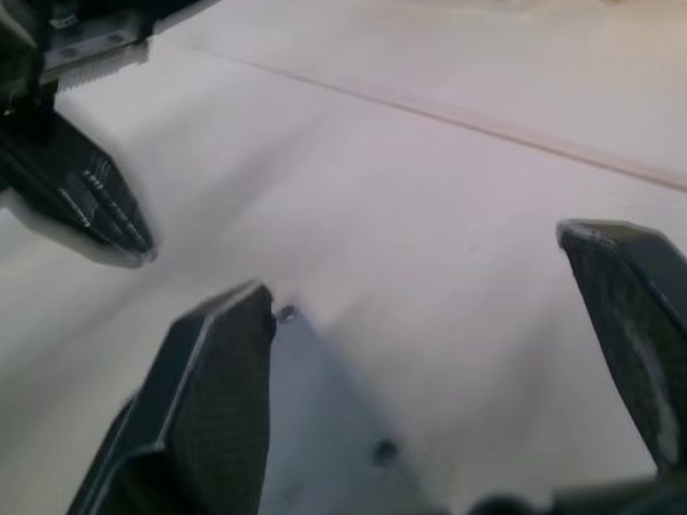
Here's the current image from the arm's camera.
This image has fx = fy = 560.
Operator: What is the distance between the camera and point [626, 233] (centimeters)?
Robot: around 8.1 centimeters
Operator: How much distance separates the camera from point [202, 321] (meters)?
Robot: around 0.081 meters
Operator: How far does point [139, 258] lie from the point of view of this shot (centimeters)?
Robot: around 17.2 centimeters
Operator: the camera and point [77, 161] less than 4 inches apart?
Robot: no
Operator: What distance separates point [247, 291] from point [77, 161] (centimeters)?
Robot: around 10.0 centimeters
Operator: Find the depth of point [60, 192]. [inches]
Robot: around 6.4 inches
